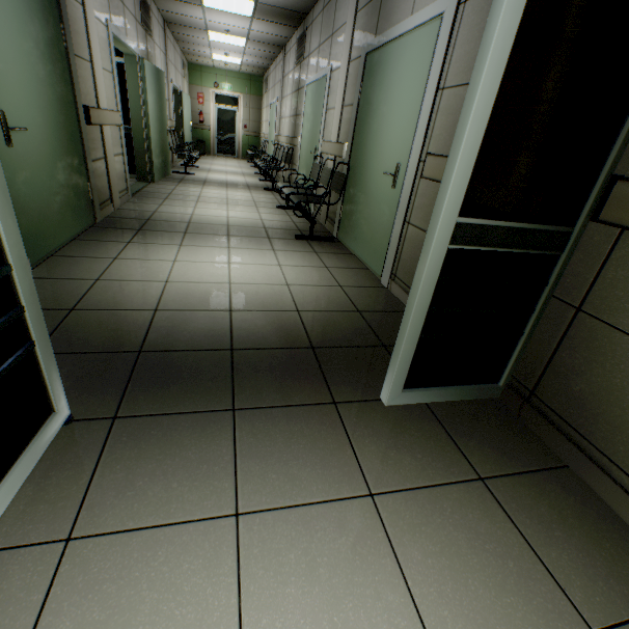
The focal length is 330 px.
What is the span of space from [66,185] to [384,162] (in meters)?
3.05

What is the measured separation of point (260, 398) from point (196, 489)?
527 millimetres

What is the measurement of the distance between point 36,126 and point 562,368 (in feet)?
12.9

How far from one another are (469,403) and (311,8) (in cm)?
751

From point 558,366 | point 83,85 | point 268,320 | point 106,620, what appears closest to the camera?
point 106,620

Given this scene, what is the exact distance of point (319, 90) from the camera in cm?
554

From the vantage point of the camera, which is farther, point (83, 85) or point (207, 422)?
point (83, 85)

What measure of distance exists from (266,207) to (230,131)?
11193mm

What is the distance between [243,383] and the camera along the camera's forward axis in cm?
173

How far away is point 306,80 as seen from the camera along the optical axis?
6.38m

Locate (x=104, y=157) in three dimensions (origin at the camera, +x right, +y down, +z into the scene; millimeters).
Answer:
(-2630, -1965, 4129)

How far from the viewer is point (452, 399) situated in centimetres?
183

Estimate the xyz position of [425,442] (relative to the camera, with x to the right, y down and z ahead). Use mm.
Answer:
(509, 592, 1538)

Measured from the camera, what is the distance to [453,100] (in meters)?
2.33

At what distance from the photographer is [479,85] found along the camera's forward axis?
1.10 m

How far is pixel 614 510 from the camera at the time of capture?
53.1 inches

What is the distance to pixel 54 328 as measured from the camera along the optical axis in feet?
6.38

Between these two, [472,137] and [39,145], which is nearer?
[472,137]

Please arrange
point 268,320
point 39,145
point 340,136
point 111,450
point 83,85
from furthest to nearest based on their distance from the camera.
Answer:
point 340,136 > point 83,85 > point 39,145 > point 268,320 > point 111,450

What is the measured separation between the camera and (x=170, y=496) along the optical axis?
1.16 meters

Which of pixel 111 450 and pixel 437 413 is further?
pixel 437 413

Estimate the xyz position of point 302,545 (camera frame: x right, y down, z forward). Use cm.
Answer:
(-4, 75, 108)

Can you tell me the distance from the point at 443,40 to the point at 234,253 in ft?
8.18
